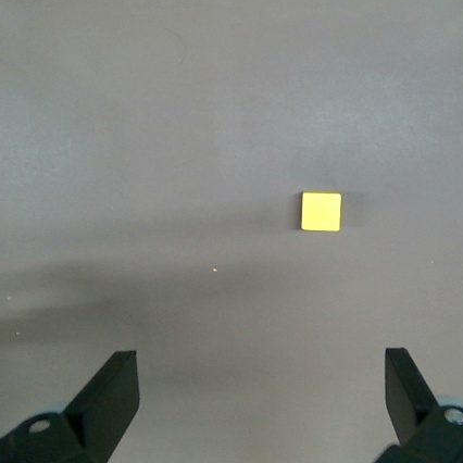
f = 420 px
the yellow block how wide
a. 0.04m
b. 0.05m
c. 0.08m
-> b
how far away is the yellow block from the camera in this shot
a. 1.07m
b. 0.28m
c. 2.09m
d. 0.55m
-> d
